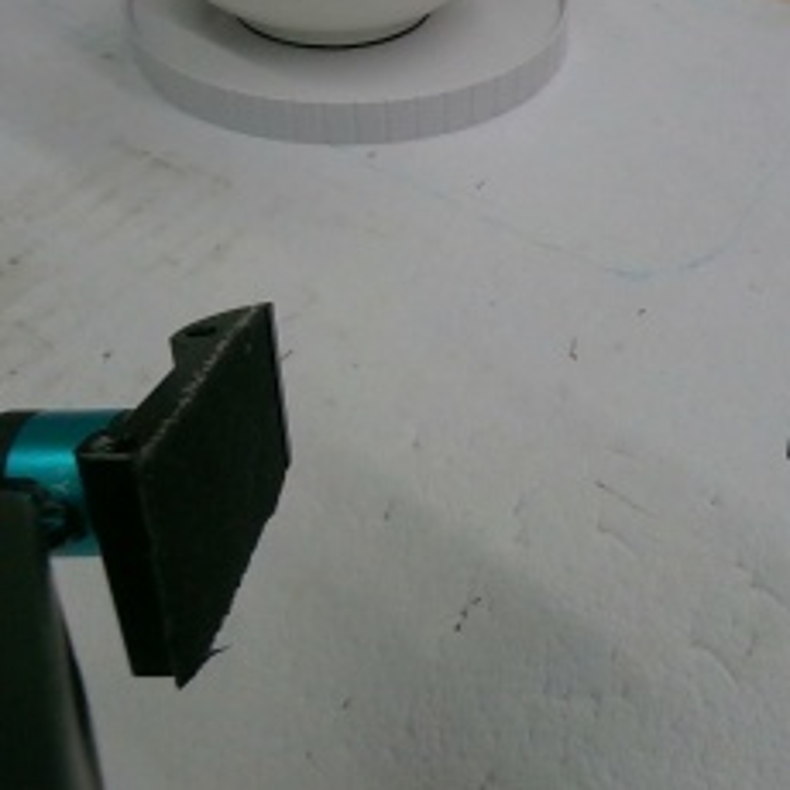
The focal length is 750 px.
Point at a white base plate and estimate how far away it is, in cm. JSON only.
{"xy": [427, 84], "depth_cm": 24.7}
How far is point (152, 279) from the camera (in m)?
0.20
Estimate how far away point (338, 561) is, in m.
0.15
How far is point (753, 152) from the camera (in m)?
0.25
